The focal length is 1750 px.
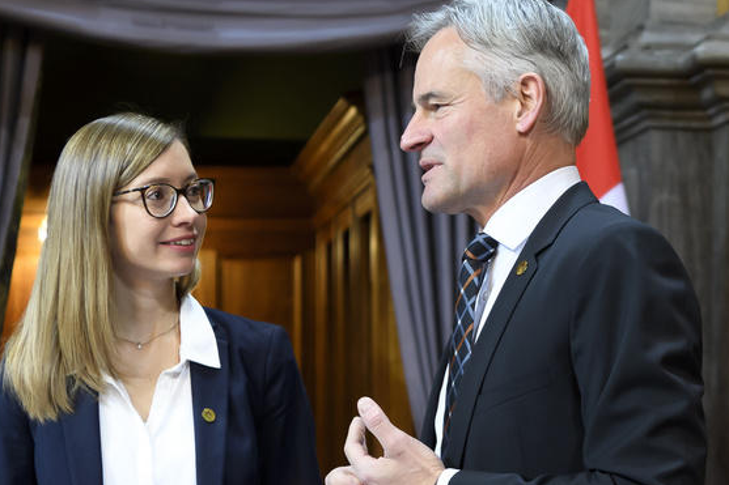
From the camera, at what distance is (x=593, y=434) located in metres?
1.69

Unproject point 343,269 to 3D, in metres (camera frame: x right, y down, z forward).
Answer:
(-0.10, 0.14, 8.68)

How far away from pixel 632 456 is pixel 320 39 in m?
3.49

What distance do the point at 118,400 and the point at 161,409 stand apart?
59 millimetres

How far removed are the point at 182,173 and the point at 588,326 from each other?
0.87m

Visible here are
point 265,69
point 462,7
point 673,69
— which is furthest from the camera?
point 265,69

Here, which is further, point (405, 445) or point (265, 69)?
point (265, 69)

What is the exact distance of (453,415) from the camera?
1.84 m

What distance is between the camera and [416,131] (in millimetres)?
1941

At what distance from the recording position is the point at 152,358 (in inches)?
95.8

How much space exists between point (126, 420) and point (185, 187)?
0.33 metres

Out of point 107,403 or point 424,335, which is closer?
point 107,403

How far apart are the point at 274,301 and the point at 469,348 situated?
8.35 metres

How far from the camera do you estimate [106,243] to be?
94.3 inches

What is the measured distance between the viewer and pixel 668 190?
14.8 feet

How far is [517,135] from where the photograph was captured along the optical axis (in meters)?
1.89

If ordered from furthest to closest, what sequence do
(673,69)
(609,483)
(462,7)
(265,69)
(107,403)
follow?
(265,69) > (673,69) > (107,403) > (462,7) > (609,483)

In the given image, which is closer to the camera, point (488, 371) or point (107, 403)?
point (488, 371)

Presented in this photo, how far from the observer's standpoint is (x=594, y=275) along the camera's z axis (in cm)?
173

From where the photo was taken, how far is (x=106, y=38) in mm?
4979

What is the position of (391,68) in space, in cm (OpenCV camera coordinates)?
(8, -52, 529)

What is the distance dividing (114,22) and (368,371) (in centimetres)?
327

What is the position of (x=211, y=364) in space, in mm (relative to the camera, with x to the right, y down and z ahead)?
(-207, 165, 2386)
